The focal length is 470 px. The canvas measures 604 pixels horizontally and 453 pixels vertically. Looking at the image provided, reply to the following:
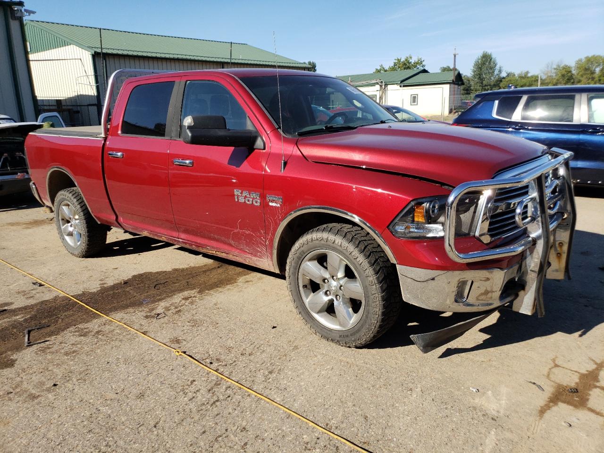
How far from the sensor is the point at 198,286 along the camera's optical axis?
449 centimetres

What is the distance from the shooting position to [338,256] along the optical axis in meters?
3.09

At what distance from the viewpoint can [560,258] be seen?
3295 mm

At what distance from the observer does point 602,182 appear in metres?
7.56

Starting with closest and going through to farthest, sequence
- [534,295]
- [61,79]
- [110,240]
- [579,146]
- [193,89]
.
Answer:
[534,295]
[193,89]
[110,240]
[579,146]
[61,79]

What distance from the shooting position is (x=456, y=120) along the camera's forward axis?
351 inches

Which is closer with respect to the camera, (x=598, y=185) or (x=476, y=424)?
(x=476, y=424)

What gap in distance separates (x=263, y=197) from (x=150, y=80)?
196cm

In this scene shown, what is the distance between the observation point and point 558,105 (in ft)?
25.7

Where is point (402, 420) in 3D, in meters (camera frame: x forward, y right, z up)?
(2.52, 0.53, -1.03)

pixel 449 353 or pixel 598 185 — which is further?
pixel 598 185

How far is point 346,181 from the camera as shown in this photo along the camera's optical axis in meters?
2.97

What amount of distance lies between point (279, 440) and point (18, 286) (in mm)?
3462

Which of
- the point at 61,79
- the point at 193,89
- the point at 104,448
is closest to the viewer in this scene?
the point at 104,448

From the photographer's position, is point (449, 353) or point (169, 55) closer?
point (449, 353)

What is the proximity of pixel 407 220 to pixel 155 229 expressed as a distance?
8.99 ft

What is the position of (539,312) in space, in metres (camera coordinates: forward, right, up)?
(2.91, 1.45, -0.53)

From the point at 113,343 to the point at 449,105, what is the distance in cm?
4265

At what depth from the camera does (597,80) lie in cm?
5369

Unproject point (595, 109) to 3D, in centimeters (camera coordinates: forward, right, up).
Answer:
(756, 468, 187)

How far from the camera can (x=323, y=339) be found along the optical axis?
3387 mm

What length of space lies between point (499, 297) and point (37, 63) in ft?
98.3

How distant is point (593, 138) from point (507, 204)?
5929mm
